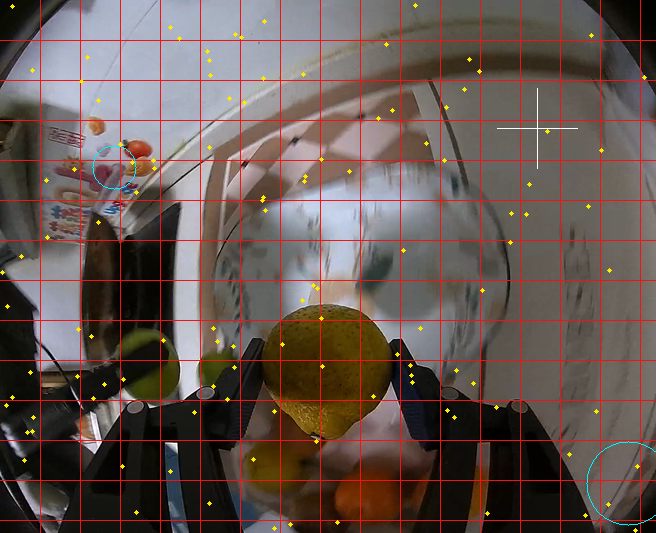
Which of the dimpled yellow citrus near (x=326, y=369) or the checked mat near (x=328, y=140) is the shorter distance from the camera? The dimpled yellow citrus
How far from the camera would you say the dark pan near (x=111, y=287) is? 0.275 m
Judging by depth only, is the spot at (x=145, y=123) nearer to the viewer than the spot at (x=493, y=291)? No
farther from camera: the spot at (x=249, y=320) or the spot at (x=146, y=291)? The spot at (x=146, y=291)
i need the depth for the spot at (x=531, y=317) 0.133 m
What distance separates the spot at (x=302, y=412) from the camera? 0.087 m
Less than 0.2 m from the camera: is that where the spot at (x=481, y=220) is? Yes
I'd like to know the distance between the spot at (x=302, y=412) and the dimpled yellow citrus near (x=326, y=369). 0.022 m
